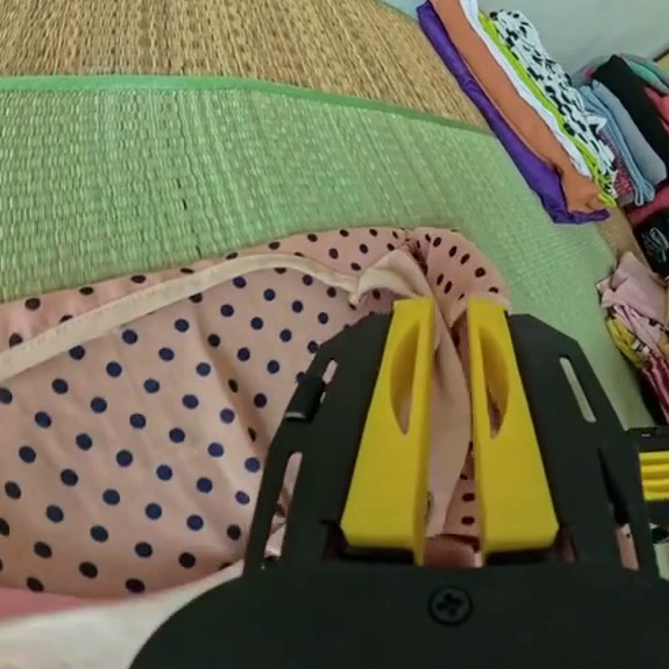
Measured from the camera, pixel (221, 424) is 200 mm away.
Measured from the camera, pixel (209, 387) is 205 mm away.
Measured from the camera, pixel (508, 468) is 68 mm away.
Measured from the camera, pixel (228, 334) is 223 mm away.
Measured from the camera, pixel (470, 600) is 46 mm away.
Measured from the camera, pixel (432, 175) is 408 mm away.
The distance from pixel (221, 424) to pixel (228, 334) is 51 mm.
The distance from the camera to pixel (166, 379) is 197 mm.
